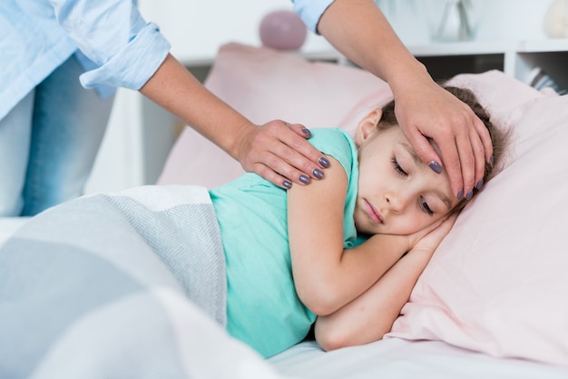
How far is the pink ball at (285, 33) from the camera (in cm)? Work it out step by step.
Edge pixels: (258, 30), (307, 30)
Actual size ≈ 15.5 cm
Apparent size = 307 - 258 = 49 px
Focal length ≈ 720 px
Depth = focal length * actual size / apparent size = 720 * 15.5 / 49 = 227.8 cm
